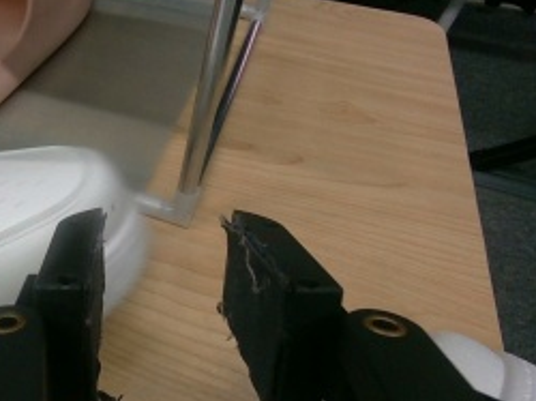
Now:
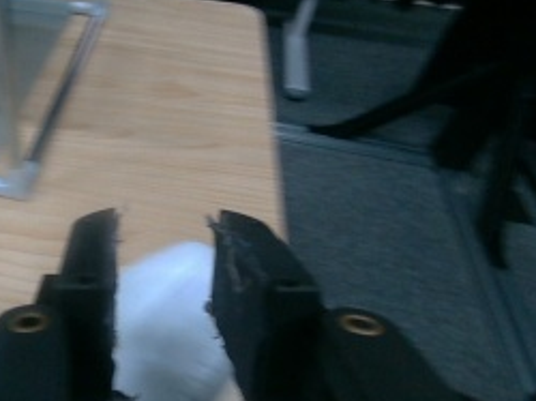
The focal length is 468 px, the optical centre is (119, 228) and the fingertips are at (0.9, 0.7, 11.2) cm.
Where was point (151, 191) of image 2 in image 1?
[327, 233]
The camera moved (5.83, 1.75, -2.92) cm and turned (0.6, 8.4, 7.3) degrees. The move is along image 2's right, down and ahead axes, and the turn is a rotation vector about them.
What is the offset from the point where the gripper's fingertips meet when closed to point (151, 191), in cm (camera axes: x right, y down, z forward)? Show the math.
In image 1: (327, 233)
Lens distortion: small
With the camera's turn undone = (327, 233) rotated by (-0.6, -8.4, -7.3) degrees = (249, 217)
Shift in x = 249 - 151 = 98 px
Pixels from centre = 249 - 119 = 130 px
Depth = (focal length * move right - pixels from centre * move ahead) / shift = (468 * 5.83 - 130 * (-2.92)) / 98 = (2728.44 - (-379.6)) / 98 = 3108.04 / 98 = 31.7 cm
Right of the camera = (x - centre x) * depth / focal length = (151 - 119) * 31.7 / 468 = 2.2 cm
Down from the camera = (y - centre y) * depth / focal length = (191 - 228) * 31.7 / 468 = -2.5 cm
Offset = (right, down, depth) - fingertips = (2.2, -2.5, 31.7) - (0.9, 0.7, 11.2) = (1.3, -3.2, 20.5) cm
If I closed now, would that point be between the fingertips? no
